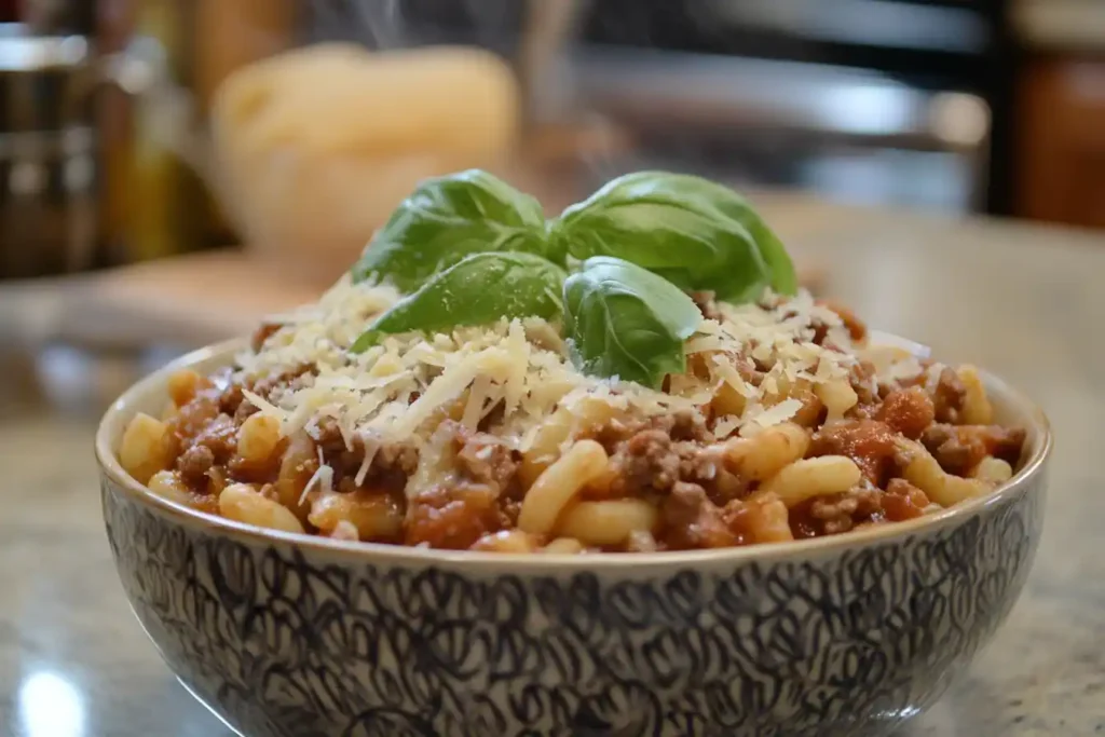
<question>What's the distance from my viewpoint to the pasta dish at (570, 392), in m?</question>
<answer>It's 0.329 meters away.</answer>
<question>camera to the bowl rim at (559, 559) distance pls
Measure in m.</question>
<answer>0.286 meters or so.</answer>
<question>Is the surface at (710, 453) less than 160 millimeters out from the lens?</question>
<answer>No.</answer>
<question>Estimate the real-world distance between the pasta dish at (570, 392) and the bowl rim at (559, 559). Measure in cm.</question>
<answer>roughly 4.9 centimeters</answer>
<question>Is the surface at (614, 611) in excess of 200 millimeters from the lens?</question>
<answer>Yes.</answer>
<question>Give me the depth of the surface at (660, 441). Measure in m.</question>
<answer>About 0.319 meters from the camera.</answer>
